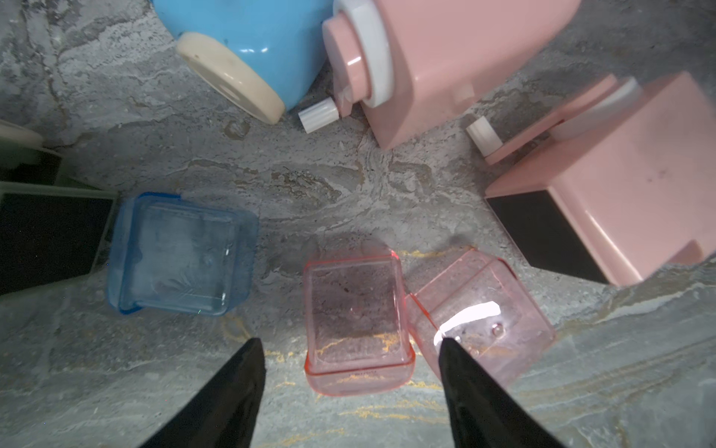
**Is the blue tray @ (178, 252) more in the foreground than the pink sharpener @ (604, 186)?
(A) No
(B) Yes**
(A) No

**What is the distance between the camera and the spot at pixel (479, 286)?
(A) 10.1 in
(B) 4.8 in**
(B) 4.8 in

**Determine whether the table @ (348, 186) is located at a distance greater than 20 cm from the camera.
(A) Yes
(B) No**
(B) No

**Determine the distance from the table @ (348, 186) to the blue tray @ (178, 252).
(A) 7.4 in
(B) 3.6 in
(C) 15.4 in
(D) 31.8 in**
(B) 3.6 in

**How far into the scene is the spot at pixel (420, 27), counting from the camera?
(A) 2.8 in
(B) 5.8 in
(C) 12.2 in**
(A) 2.8 in

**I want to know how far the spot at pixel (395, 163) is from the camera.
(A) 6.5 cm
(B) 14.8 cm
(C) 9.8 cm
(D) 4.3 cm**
(B) 14.8 cm

